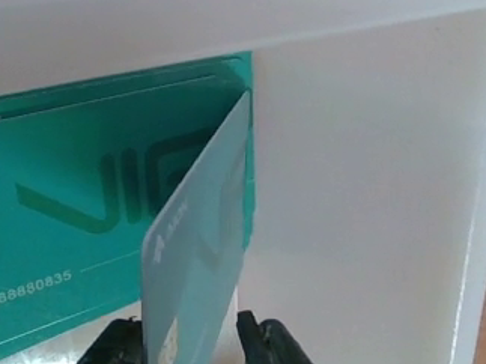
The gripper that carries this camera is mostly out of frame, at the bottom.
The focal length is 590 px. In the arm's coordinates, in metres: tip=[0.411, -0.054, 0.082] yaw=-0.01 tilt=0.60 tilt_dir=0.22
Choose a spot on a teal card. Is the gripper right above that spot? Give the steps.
Teal card: pixel (8, 226)
Spot straight below the gripper: (68, 222)
Gap right in the picture: about -0.014 m
Gap up in the picture: about 0.003 m
Picture right, in the arm's axes = (cos(yaw), sin(yaw)) = (cos(-0.01), sin(-0.01)) = (1.000, -0.010)
Picture up, in the arm's axes = (-sin(yaw), cos(yaw)) = (0.010, 1.000)
Move = gap right * picture right + gap up * picture up = -0.014 * (1.000, -0.010) + 0.003 * (0.010, 1.000) = (-0.014, 0.003) m
Goal = tip + move = (0.411, -0.054) + (-0.014, 0.003) = (0.397, -0.051) m
Length of the move = sqrt((-0.014)^2 + 0.003^2) = 0.014 m
Lined up (within 0.02 m)? 0.014 < 0.02, so yes
